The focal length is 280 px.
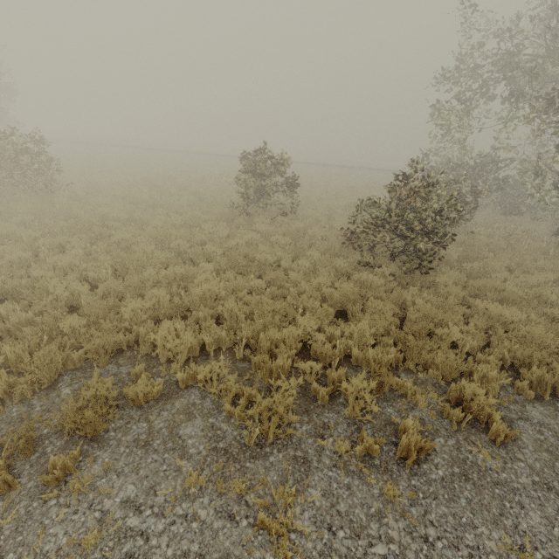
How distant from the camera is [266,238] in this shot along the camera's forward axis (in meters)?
10.8

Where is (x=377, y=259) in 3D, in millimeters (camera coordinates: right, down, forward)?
(3175, -635, 9031)

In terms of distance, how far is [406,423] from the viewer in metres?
3.79

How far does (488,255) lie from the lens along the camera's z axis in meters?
10.7

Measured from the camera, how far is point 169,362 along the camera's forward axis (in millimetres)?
4887

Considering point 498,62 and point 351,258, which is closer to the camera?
point 351,258

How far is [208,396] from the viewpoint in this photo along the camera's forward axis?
421 centimetres

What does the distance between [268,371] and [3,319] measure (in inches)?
218

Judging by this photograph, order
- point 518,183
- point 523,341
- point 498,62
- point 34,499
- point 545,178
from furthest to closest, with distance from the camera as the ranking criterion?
point 518,183, point 498,62, point 545,178, point 523,341, point 34,499

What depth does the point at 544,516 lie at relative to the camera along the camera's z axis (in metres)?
3.15

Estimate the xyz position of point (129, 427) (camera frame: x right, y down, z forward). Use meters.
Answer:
(-1.97, 1.95, 3.68)

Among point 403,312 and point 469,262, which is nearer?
point 403,312

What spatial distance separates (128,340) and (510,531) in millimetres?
5955

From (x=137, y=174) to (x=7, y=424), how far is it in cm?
2090

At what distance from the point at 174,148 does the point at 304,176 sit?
28357mm

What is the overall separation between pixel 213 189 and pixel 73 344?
541 inches

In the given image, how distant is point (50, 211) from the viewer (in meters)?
10.6

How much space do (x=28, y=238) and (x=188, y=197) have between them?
757 cm

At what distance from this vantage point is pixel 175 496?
117 inches

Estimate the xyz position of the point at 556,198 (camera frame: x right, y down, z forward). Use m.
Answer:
(10.33, -3.01, 10.41)

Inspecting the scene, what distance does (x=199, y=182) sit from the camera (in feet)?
61.2

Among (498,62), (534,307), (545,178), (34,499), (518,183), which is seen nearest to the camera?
(34,499)

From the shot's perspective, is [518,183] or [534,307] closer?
[534,307]
